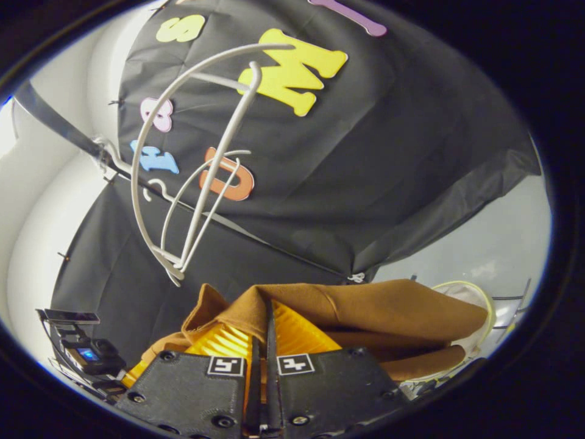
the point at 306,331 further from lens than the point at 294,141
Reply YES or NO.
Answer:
NO
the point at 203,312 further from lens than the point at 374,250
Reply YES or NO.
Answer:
NO
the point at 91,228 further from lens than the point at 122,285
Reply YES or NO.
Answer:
NO
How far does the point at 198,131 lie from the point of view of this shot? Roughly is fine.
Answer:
about 69 cm
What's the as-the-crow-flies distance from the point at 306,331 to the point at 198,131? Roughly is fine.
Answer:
about 88 cm
